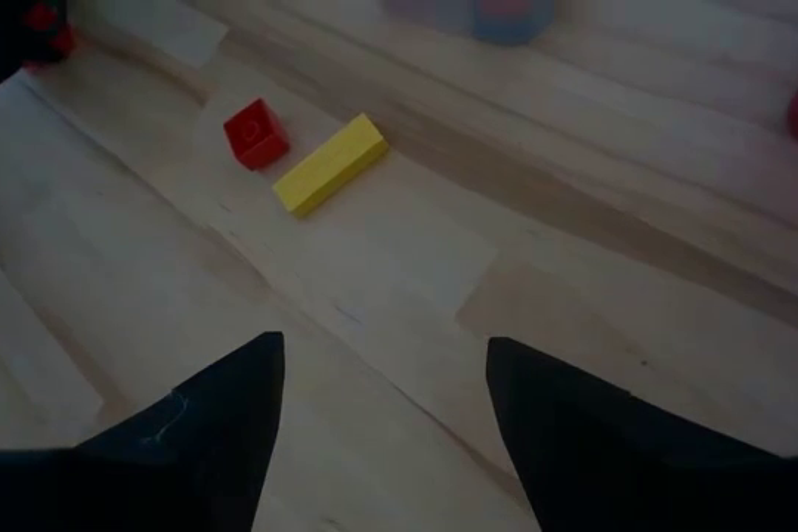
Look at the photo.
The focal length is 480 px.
Q1. What left-right shift would put the TCP in line with the red block at (257, 138)?
(1) 68 mm right
(2) 68 mm left
A1. 2

Q2. By how much should the gripper move forward to bring its tips level with the red block at (257, 138)?
(1) 74 mm
(2) 128 mm
(3) 223 mm
A2. 3

Q3. I need to line up with the yellow block at (356, 147). How far sideways?
A3. 5 mm left.

Q4. How far does the hand need to go straight ahead to be even with the yellow block at (356, 147)?
(1) 100 mm
(2) 25 mm
(3) 50 mm
(4) 199 mm
A4. 4

Q5. Vertical misalignment, gripper frame, to the red block at (257, 138): how much and which way?
(1) 26 mm down
(2) 26 mm up
A5. 2

